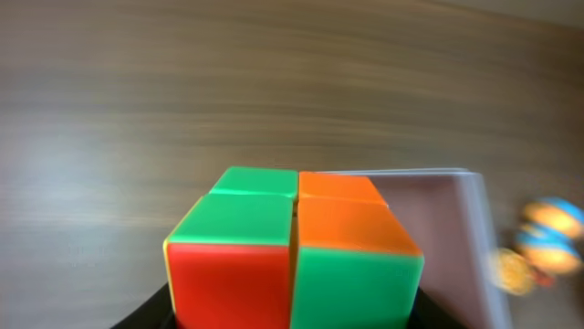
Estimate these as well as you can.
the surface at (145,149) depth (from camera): 341 mm
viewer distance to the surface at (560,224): 423 mm
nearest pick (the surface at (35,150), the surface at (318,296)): the surface at (318,296)
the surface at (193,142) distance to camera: 355 mm
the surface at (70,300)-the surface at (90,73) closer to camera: the surface at (70,300)
